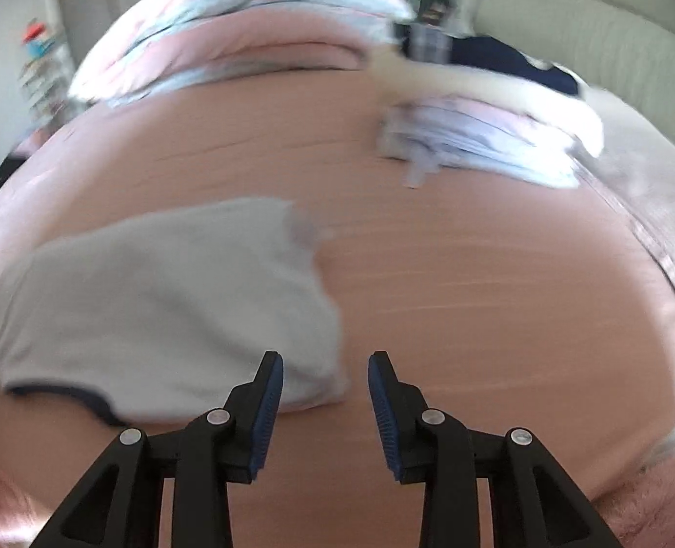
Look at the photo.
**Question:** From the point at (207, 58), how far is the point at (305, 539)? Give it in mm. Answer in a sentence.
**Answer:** The distance of the point at (207, 58) from the point at (305, 539) is about 859mm.

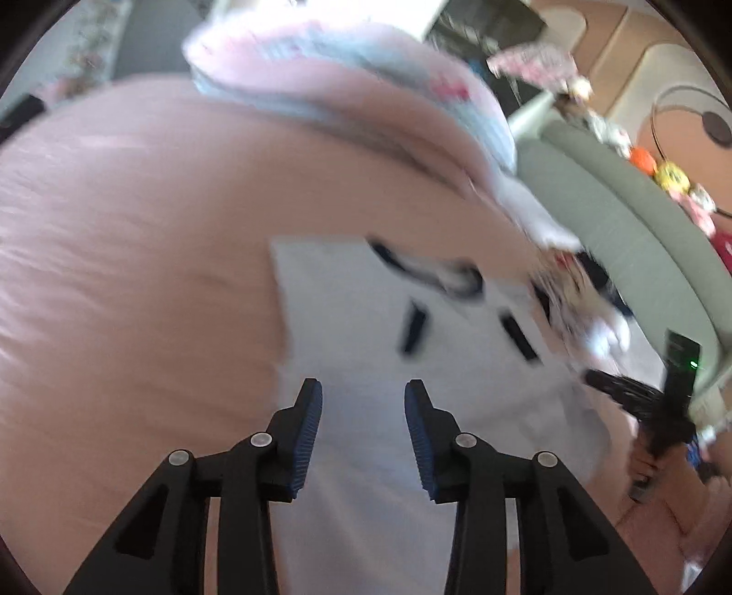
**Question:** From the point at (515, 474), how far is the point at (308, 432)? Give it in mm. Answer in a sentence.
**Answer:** The distance of the point at (515, 474) from the point at (308, 432) is about 69mm.

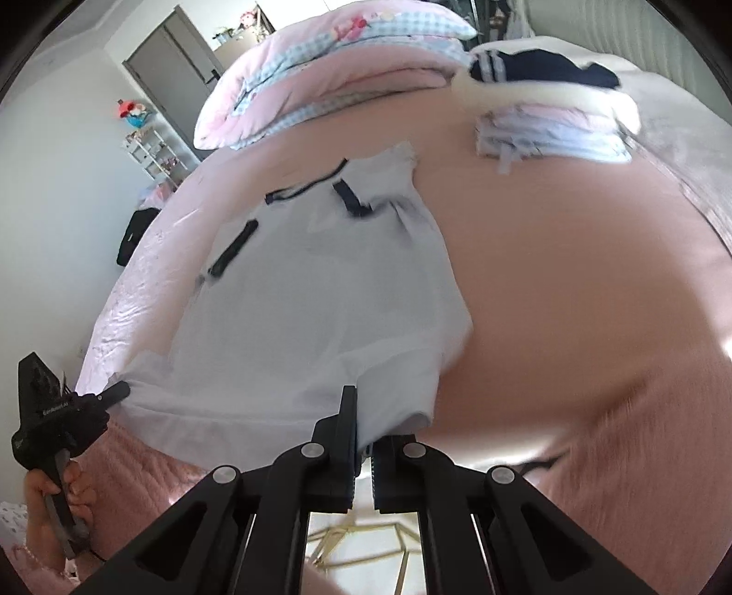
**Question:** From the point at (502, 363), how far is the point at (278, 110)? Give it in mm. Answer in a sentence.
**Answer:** The distance of the point at (502, 363) from the point at (278, 110) is about 870mm.

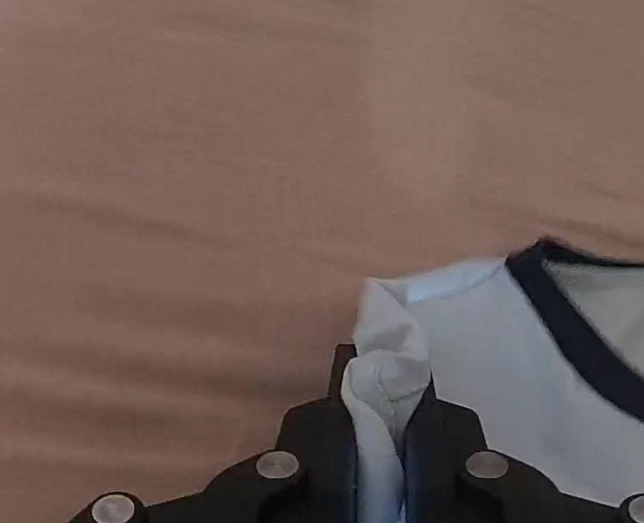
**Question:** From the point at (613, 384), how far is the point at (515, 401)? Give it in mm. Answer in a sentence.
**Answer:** The distance of the point at (613, 384) from the point at (515, 401) is about 35mm.

